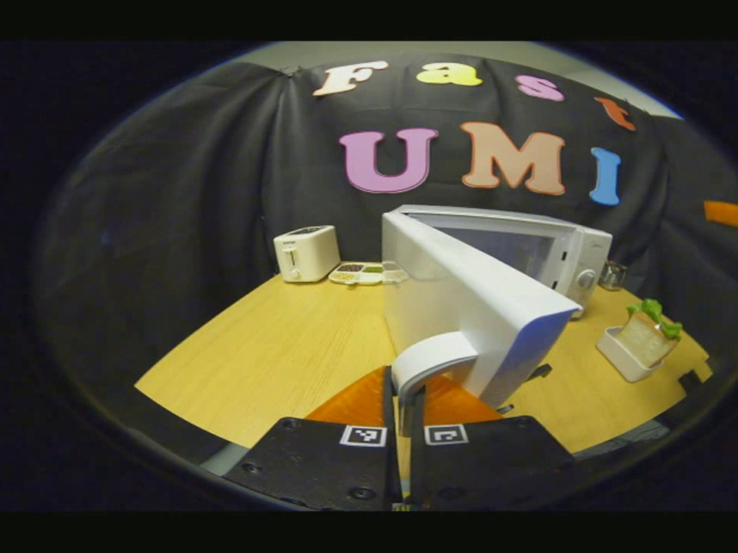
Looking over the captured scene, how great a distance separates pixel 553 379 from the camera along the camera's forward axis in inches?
10.36

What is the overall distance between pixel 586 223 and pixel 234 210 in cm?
119.0

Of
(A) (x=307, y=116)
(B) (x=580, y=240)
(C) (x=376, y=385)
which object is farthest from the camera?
(A) (x=307, y=116)

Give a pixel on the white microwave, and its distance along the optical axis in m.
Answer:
(564, 253), 0.365 m

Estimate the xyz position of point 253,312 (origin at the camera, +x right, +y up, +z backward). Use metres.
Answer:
(-0.262, -0.089, -0.503)

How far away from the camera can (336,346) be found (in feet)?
1.319

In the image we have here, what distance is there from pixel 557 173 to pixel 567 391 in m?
0.714

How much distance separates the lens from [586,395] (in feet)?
0.688

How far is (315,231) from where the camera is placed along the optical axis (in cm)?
65.2

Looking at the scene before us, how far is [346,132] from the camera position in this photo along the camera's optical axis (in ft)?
2.158

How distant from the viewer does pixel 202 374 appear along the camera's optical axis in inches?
11.67

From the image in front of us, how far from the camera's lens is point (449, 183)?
659 mm

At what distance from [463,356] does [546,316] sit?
4.5cm

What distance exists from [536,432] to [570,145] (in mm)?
900

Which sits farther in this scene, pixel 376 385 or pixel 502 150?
pixel 502 150

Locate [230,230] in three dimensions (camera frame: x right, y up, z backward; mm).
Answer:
(-469, 172, -715)

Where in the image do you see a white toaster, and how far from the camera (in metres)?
[307, 251], 0.625 metres

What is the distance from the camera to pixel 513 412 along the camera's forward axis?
229 millimetres

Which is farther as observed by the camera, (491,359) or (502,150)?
(502,150)

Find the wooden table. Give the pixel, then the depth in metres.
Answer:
(280, 346), 0.394 metres
